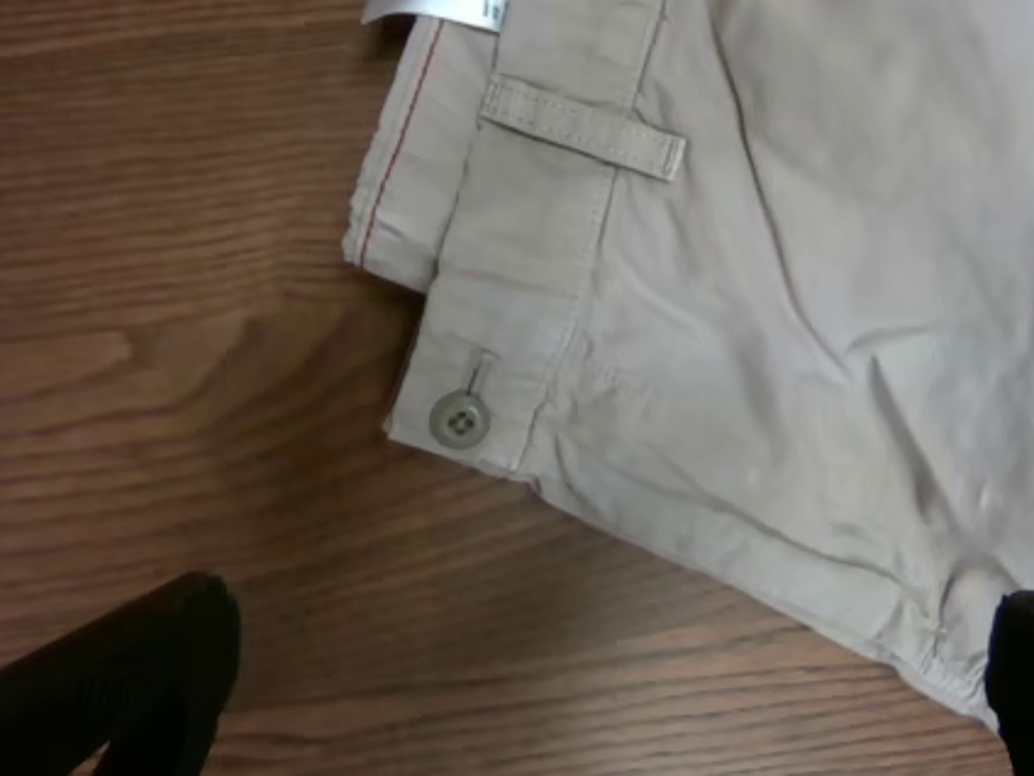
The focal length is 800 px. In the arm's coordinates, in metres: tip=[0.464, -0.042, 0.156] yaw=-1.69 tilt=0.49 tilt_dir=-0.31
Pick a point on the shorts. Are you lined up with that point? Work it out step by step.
Shorts: pixel (879, 213)
Going straight down, the gripper lands at: (565, 459)
Gap right in the picture: about 0.102 m
Gap up in the picture: about 0.081 m
Picture right, in the arm's axes = (cos(yaw), sin(yaw)) = (cos(-1.69), sin(-1.69)) = (-0.119, -0.993)
Picture up, in the arm's axes = (-sin(yaw), cos(yaw)) = (0.993, -0.119)
Move = gap right * picture right + gap up * picture up = 0.102 * (-0.119, -0.993) + 0.081 * (0.993, -0.119) = (0.068, -0.111) m
Goal = tip + move = (0.464, -0.042) + (0.068, -0.111) = (0.532, -0.153) m
Distance to move = sqrt(0.068^2 + (-0.111)^2) = 0.130 m
Lined up (within 0.02 m)? 0.130 >= 0.02, so no
